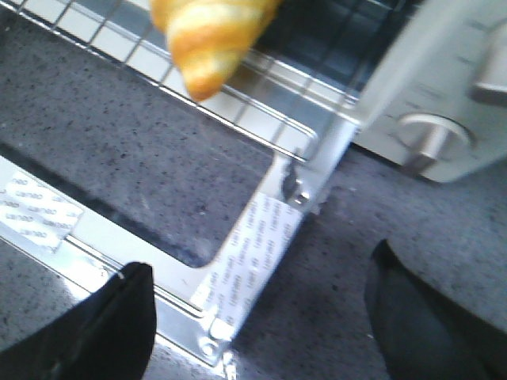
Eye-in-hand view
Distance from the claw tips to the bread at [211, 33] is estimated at 0.117 m.
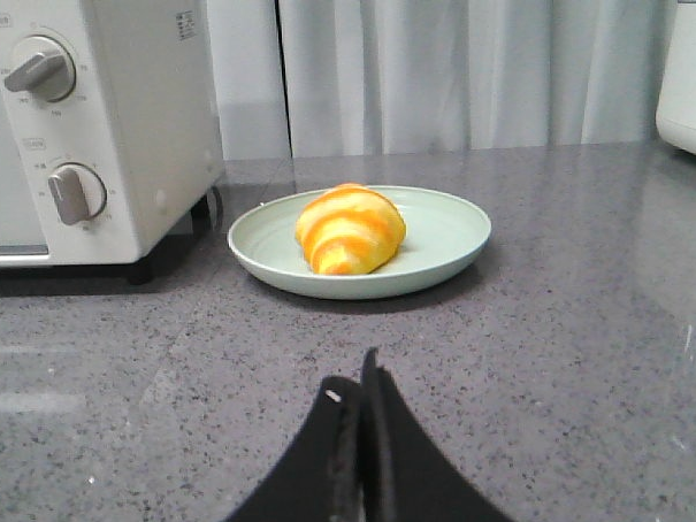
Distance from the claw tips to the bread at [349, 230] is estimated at 0.278 m.
